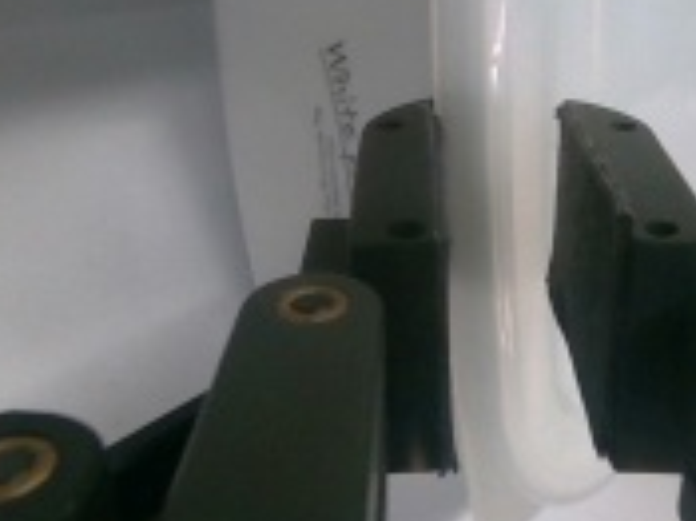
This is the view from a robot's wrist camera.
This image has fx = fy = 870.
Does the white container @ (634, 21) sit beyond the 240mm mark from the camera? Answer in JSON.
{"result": false}
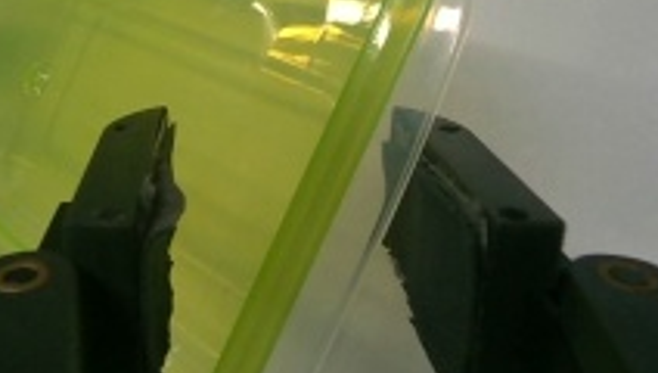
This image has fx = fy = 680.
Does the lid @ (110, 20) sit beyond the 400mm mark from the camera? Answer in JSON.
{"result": false}
